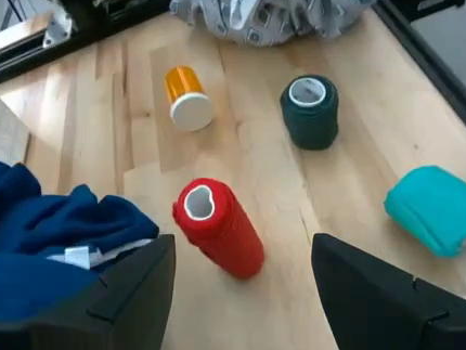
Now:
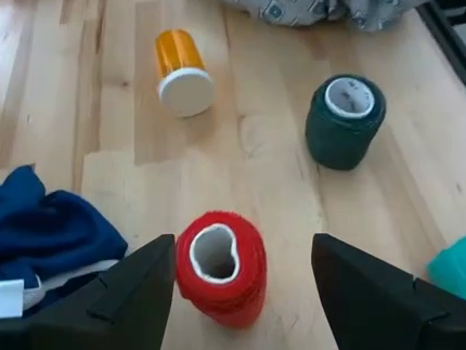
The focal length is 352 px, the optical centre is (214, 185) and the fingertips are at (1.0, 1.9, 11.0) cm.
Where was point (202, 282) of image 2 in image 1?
[194, 221]
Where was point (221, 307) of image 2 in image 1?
[207, 235]
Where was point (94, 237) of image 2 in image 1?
[134, 223]
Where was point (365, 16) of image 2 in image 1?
[323, 28]
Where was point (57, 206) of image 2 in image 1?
[107, 205]
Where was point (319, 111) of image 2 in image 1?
[287, 106]
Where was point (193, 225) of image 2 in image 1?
[185, 189]
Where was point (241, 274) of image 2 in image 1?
[215, 213]
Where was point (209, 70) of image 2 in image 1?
[208, 92]
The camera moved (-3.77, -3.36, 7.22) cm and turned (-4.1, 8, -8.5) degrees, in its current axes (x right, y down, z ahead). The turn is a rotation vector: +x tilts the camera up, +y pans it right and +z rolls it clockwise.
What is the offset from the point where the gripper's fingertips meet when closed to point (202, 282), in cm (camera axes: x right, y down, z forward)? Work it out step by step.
In image 1: (194, 221)
Lens distortion: small
Corrected for the turn = (194, 221) rotated by (4.1, -8, 8.5) degrees = (141, 189)
Disparity in y = 189 − 282 = -93 px
Pixels from centre = 189 − 185 = 4 px
Depth = (focal length × move down − pixels from centre × move ahead) / disparity = (352 × (-3.36) − 4 × 7.22) / (-93) = (-1182.72 − 28.88) / (-93) = -1211.6 / (-93) = 13.0 cm
Right of the camera = (x − centre x) × depth / focal length = (202 − 214) × 13.0 / 352 = -0.4 cm
Down from the camera = (y − centre y) × depth / focal length = (282 − 185) × 13.0 / 352 = 3.6 cm
From the fingertips = (right, down, depth) − fingertips = (-0.4, 3.6, 13.0) − (1.0, 1.9, 11.0) = (-1.4, 1.7, 2.0) cm
Between the fingers? no
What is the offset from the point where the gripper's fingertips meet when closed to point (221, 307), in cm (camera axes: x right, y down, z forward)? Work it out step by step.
In image 1: (207, 235)
Lens distortion: small
Corrected for the turn = (207, 235) rotated by (4.1, -8, 8.5) degrees = (152, 205)
Disparity in y = 205 − 307 = -102 px
Pixels from centre = 205 − 185 = 20 px
Depth = (focal length × move down − pixels from centre × move ahead) / disparity = (352 × (-3.36) − 20 × 7.22) / (-102) = (-1182.72 − 144.4) / (-102) = -1327.12 / (-102) = 13.0 cm
Right of the camera = (x − centre x) × depth / focal length = (221 − 214) × 13.0 / 352 = 0.3 cm
Down from the camera = (y − centre y) × depth / focal length = (307 − 185) × 13.0 / 352 = 4.5 cm
From the fingertips = (right, down, depth) − fingertips = (0.3, 4.5, 13.0) − (1.0, 1.9, 11.0) = (-0.7, 2.6, 2.0) cm
Between the fingers? no
